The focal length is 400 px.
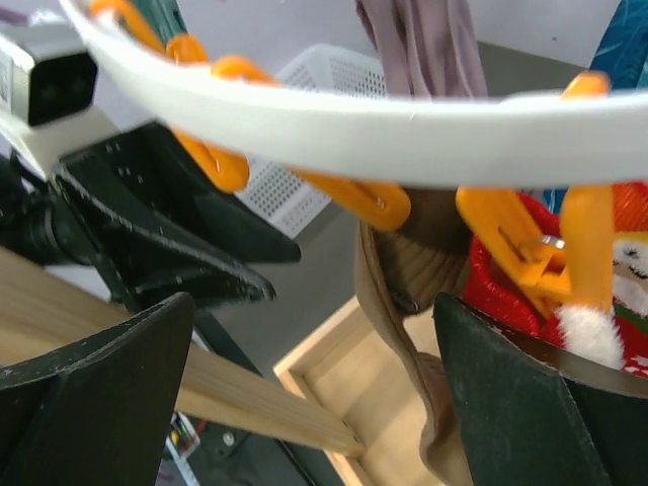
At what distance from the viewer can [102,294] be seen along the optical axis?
0.756 m

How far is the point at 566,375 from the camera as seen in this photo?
0.245 ft

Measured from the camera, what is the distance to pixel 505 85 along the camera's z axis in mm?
671

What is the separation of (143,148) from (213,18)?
20.02 inches

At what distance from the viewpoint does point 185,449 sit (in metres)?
0.553

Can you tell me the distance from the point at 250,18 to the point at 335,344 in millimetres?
552

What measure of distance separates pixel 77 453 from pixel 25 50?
18.8 centimetres

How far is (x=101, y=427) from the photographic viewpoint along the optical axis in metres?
0.085

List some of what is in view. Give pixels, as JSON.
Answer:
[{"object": "mauve sock", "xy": [424, 42]}, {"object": "hanger", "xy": [354, 132]}]

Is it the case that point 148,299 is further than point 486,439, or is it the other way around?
point 148,299

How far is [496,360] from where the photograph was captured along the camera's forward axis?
97mm

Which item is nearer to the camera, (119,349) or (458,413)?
(119,349)

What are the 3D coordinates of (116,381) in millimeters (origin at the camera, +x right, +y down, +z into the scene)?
(-48, 31, 91)

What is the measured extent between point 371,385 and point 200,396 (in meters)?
0.319

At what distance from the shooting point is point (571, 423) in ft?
0.225

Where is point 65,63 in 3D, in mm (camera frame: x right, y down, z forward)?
(-126, -89, 191)

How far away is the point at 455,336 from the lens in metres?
0.126

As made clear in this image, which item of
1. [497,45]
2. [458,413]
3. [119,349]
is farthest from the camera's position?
[497,45]
